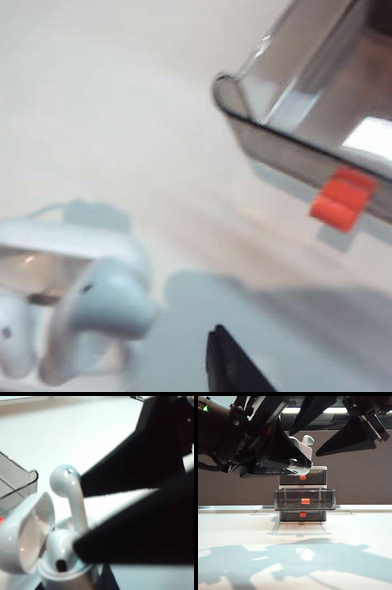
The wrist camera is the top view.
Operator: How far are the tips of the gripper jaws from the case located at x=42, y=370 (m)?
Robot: 0.013 m
